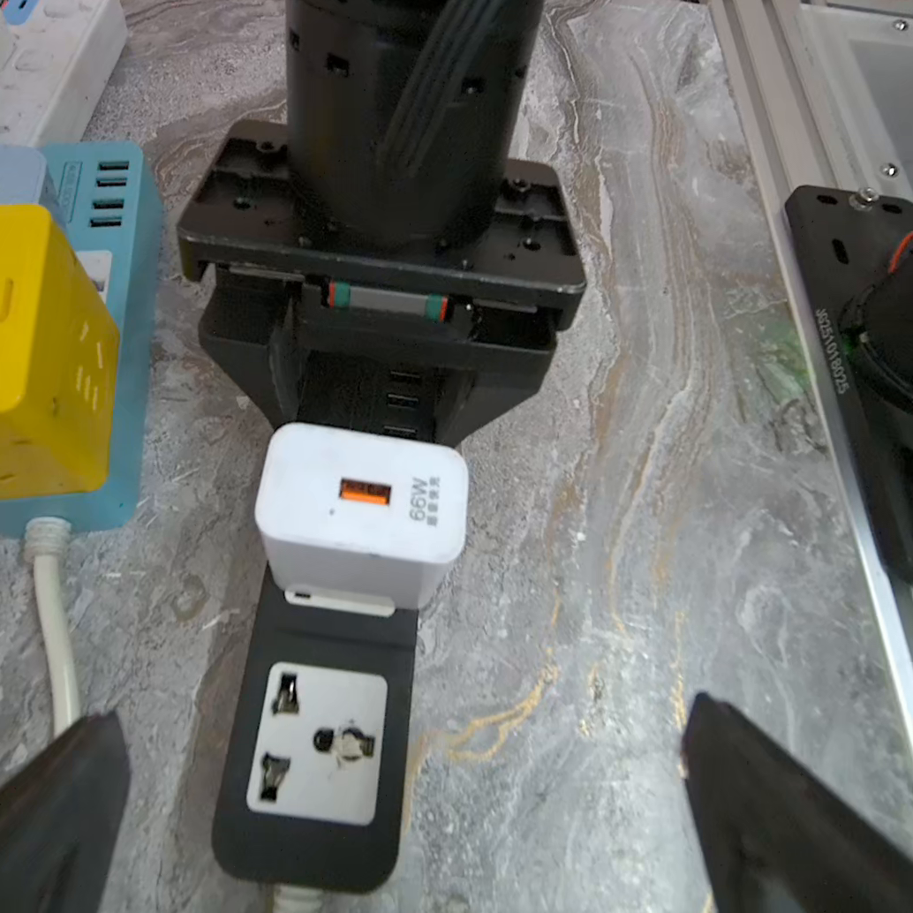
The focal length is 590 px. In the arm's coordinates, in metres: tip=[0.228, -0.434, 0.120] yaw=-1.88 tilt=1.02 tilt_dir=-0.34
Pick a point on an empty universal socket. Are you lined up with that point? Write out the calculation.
Empty universal socket: at (314, 743)
Going straight down, the gripper lands at: (388, 753)
Gap right in the picture ≈ -0.021 m
Gap up in the picture ≈ 0.003 m
Picture right, in the arm's axes = (cos(yaw), sin(yaw)) = (cos(-1.88), sin(-1.88)) = (-0.304, -0.953)
Picture up, in the arm's axes = (-sin(yaw), cos(yaw)) = (0.953, -0.304)
Move = gap right · picture right + gap up · picture up = -0.021 · (-0.304, -0.953) + 0.003 · (0.953, -0.304) = (0.009, 0.019) m
Goal = tip + move = (0.228, -0.434) + (0.009, 0.019) = (0.237, -0.415) m
Distance to move = √(0.009² + 0.019²) = 0.021 m
Lined up (within 0.02 m)? 0.021 ≥ 0.02, so no
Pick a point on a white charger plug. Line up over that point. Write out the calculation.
White charger plug: at (361, 512)
Going straight down, the gripper lands at: (388, 753)
Gap right in the picture ≈ -0.009 m
Gap up in the picture ≈ 0.044 m
Picture right, in the arm's axes = (cos(yaw), sin(yaw)) = (cos(-1.88), sin(-1.88)) = (-0.304, -0.953)
Picture up, in the arm's axes = (-sin(yaw), cos(yaw)) = (0.953, -0.304)
Move = gap right · picture right + gap up · picture up = -0.009 · (-0.304, -0.953) + 0.044 · (0.953, -0.304) = (0.045, -0.005) m
Goal = tip + move = (0.228, -0.434) + (0.045, -0.005) = (0.273, -0.439) m
Distance to move = √(0.045² + (-0.005)²) = 0.045 m
Lined up before moving (within 0.02 m)? 0.045 ≥ 0.02, so no
